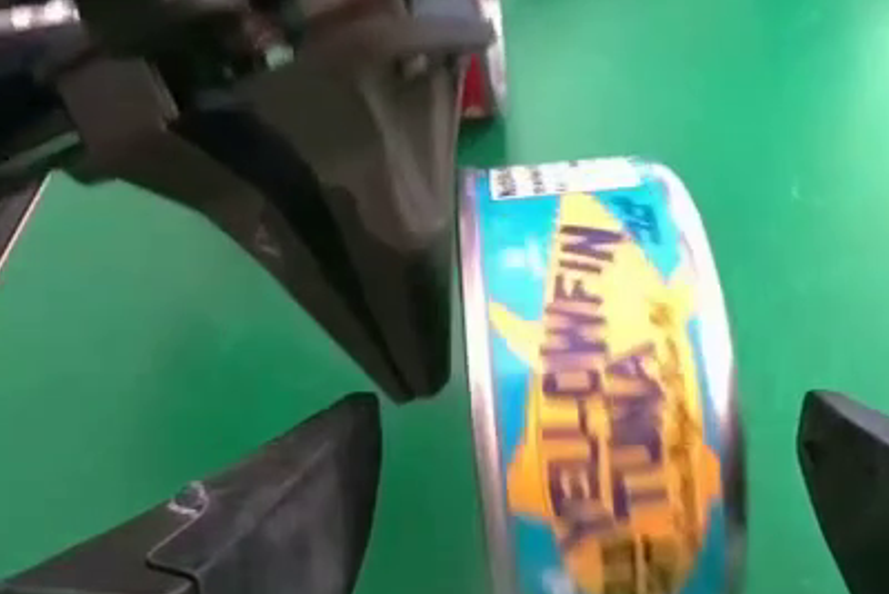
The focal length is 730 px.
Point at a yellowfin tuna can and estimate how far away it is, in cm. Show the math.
Pixel: (598, 412)
Opposite edges: (475, 421), (731, 394)
Size in the image = sqrt((731 - 475)^2 + (421 - 394)^2) = 257 px
Real size ≈ 3.6 cm
Distance from the camera = focal length * real size / size in the image = 730 * 3.6 / 257 = 10.2 cm
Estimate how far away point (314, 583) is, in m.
0.080
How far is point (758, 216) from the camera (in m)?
0.222
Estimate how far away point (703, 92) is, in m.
0.269
